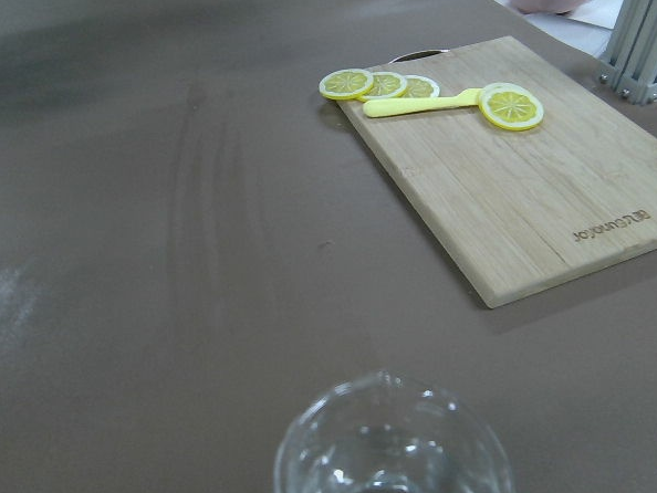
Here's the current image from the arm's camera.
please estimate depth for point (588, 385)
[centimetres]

32.1 cm

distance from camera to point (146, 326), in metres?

0.365 m

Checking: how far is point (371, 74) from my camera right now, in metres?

0.545 m

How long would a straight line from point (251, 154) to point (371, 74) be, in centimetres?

15.9 cm

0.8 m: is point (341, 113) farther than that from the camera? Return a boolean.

false

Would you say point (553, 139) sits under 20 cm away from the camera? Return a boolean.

false

